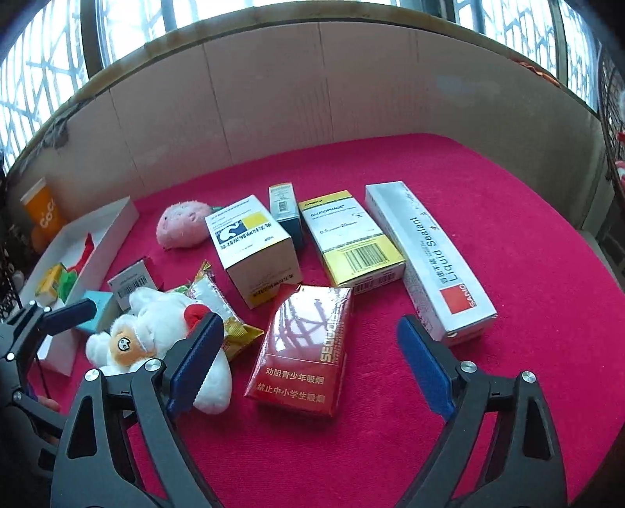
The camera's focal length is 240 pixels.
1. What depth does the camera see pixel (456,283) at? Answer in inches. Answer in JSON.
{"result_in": 5.5}
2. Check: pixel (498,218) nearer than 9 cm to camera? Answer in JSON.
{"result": false}
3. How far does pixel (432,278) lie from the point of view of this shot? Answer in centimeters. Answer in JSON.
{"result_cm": 14.5}
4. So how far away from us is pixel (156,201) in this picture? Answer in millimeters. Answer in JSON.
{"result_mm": 375}
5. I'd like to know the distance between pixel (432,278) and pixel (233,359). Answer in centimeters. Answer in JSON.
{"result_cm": 14.8}
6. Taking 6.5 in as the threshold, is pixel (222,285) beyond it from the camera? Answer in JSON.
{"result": true}
